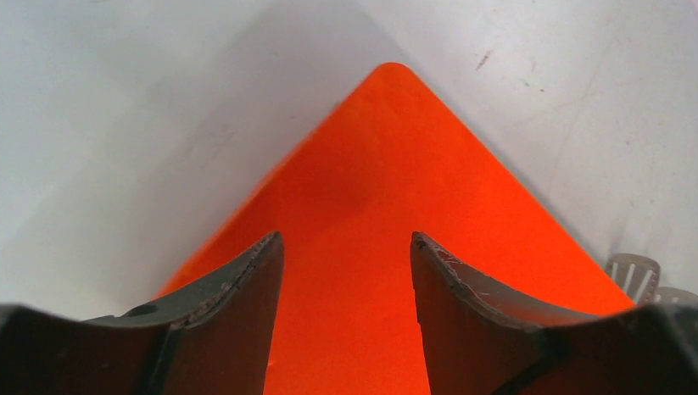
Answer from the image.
**Question:** What's farther from the viewpoint: point (x=379, y=44) or point (x=48, y=58)?
**Answer:** point (x=379, y=44)

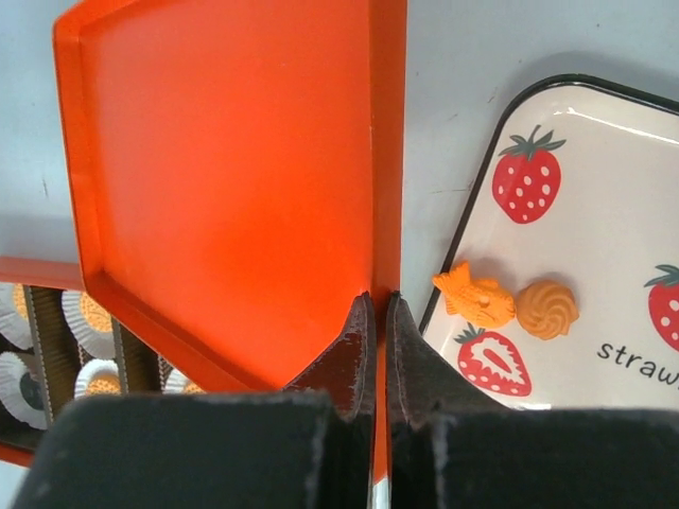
**Question:** What's farther from the viewpoint: point (x=100, y=97) or point (x=621, y=66)?
**Answer:** point (x=100, y=97)

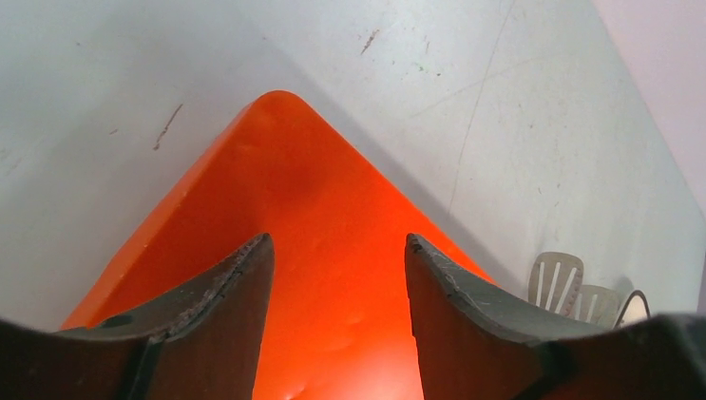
**Question:** What's farther from the viewpoint: point (x=670, y=157) or point (x=629, y=102)?
**Answer:** point (x=670, y=157)

